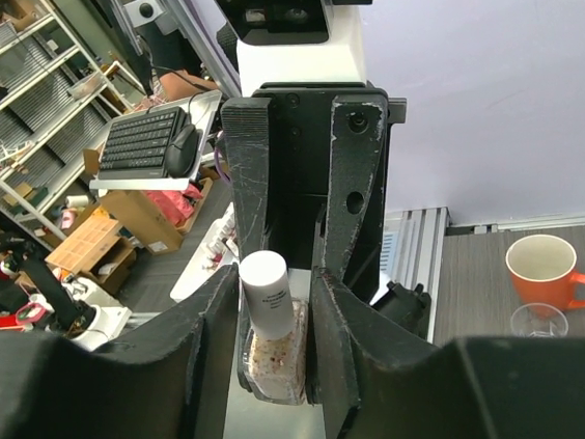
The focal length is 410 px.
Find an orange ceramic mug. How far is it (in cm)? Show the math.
Location: (541, 262)
Opposite edges: (519, 238), (575, 308)
Span in the image = sqrt((575 - 519)**2 + (308 - 238)**2) = 90 px
Physical span ~ 11.8 cm
Distance = focal length * physical span / span in the image = 410 * 11.8 / 90 = 53.8 cm
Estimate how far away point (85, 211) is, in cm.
338.6
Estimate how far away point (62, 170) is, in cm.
374.5
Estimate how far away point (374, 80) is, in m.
0.679
